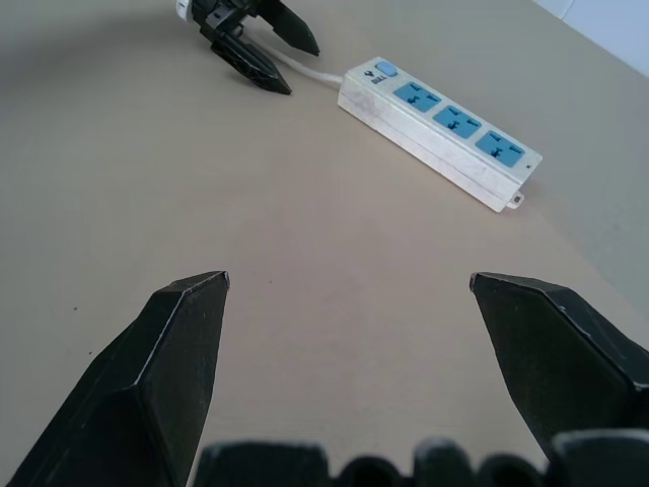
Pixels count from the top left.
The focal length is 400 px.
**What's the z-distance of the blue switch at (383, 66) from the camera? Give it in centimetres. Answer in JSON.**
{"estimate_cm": 37.2}

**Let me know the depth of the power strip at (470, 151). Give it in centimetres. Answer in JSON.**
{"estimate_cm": 32.2}

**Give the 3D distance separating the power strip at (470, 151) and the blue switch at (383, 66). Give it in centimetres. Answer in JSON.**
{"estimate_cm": 12.1}

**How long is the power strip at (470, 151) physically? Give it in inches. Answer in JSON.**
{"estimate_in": 6.8}

